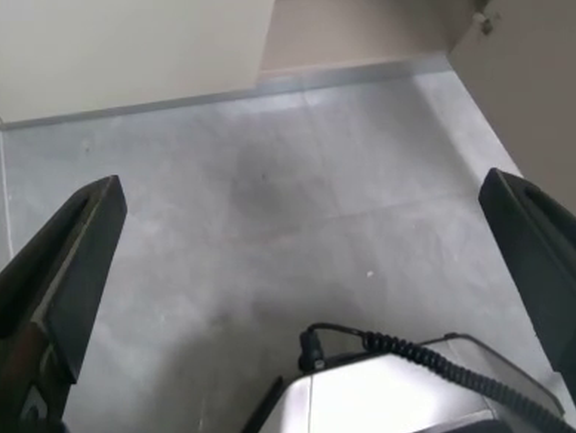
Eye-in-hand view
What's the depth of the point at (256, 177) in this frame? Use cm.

about 83.9 cm

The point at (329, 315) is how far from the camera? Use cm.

about 81.6 cm

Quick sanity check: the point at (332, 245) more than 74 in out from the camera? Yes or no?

no

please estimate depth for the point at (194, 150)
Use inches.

about 32.1 in

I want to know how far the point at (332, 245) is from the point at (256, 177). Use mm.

about 177 mm

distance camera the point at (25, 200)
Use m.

about 0.723 m

